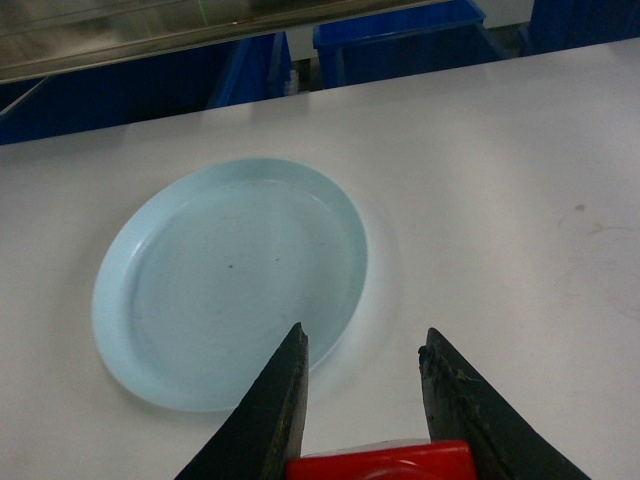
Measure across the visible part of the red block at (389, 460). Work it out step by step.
True size ≈ 3.0 cm
Opposite edges: (293, 460), (472, 460)
Size in the image = 472 - 293 = 179 px
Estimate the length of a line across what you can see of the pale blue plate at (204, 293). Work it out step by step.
True size ≈ 18.4 cm
Opposite edges: (97, 346), (360, 218)
Size in the image = sqrt((360 - 97)^2 + (346 - 218)^2) = 292 px
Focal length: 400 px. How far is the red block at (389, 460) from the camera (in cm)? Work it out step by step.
Distance = focal length * true size / size in the image = 400 * 3.0 / 179 = 6.7 cm
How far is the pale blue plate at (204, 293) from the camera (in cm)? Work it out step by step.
Distance = focal length * true size / size in the image = 400 * 18.4 / 292 = 25.2 cm
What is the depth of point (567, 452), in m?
0.192
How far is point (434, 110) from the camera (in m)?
0.348
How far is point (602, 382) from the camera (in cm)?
20.8
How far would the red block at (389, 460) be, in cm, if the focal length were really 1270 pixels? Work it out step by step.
Distance = focal length * true size / size in the image = 1270 * 3.0 / 179 = 21.3 cm
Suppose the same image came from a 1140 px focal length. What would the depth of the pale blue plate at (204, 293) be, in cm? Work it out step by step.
Distance = focal length * true size / size in the image = 1140 * 18.4 / 292 = 71.8 cm
